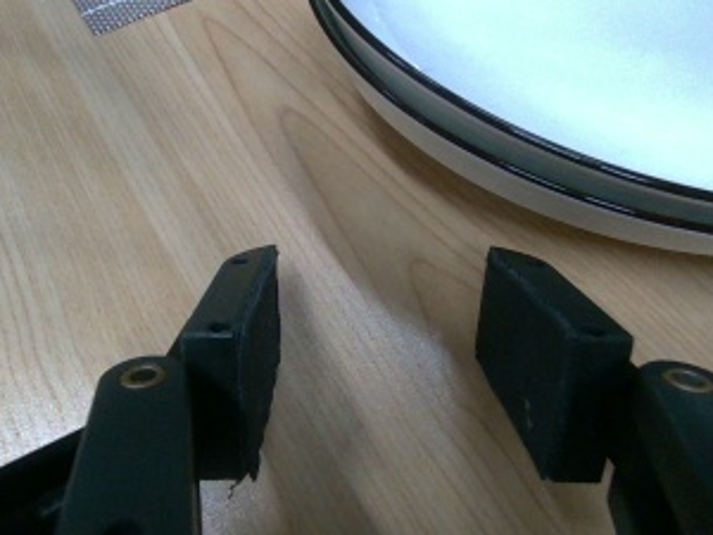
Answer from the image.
Distance of the white plate seen at (590, 136) from the lens (inches)? No need to be exact.
~5 inches.
Distance of pixel (478, 326) from the lens (inches)? No need to be exact.
~4 inches.
Distance of pixel (393, 464) from the lens (inches)? No need to be exact.
~4 inches.
Distance of pixel (127, 96) from the lens (inches)? No need to be exact.
~6 inches.
Distance of pixel (27, 448) from the lens (inches)? No need to be exact.
~4 inches.
Distance of pixel (65, 48) from the lens (inches)? No need to be exact.
~6 inches.
